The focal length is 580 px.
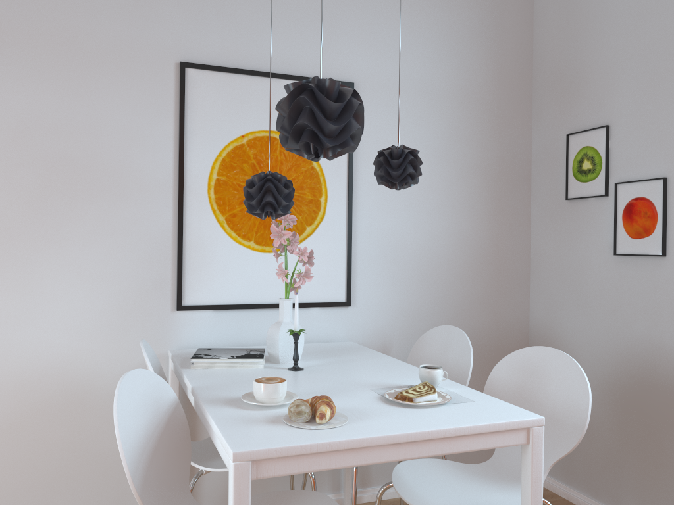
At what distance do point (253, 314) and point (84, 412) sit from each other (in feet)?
2.57

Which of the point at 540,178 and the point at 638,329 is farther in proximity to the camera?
the point at 540,178

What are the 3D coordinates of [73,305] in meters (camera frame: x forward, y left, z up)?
(2.33, 0.98, -0.24)

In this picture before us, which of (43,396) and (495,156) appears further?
(495,156)

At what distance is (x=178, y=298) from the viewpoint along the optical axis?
2459 mm

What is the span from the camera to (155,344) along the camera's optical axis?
2442mm

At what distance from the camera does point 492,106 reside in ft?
9.94

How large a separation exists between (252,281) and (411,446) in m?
1.32

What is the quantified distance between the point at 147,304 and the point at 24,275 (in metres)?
0.48

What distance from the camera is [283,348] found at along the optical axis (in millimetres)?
2172

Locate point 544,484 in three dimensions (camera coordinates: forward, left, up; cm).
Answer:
(297, -114, -122)

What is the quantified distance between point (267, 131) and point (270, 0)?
0.59 meters

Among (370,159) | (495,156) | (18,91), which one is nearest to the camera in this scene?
(18,91)

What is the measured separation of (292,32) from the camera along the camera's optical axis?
2.65 meters

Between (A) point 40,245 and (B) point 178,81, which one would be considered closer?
(A) point 40,245

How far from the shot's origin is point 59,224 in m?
2.31

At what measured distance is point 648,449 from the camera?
2.43 metres

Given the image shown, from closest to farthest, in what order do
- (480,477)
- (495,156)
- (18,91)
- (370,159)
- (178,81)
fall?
(480,477)
(18,91)
(178,81)
(370,159)
(495,156)

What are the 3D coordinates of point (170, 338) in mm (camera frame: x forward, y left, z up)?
(2465, 631, -390)

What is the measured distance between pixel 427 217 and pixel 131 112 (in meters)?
1.46

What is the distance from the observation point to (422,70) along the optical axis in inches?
113

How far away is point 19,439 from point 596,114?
2843mm

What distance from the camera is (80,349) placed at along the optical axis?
2.34 meters
